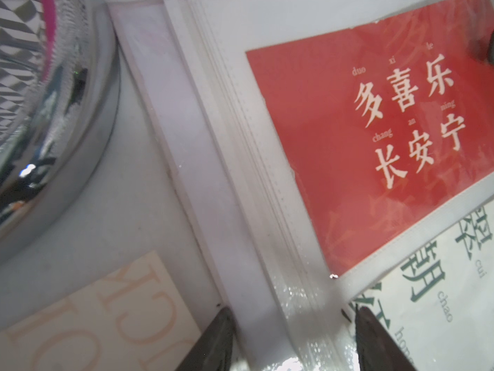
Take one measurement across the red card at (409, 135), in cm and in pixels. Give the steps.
Real span ≈ 10.5 cm
Edge pixels: (366, 24), (437, 207)
Span in the image = √((437 − 366)² + (207 − 24)²) = 196 px
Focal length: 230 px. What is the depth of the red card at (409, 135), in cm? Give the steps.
Depth = focal length × real span / span in the image = 230 × 10.5 / 196 = 12.3 cm
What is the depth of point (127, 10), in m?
0.095
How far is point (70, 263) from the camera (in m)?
0.088
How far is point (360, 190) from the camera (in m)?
0.120
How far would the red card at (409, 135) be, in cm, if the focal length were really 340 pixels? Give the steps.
Depth = focal length × real span / span in the image = 340 × 10.5 / 196 = 18.2 cm
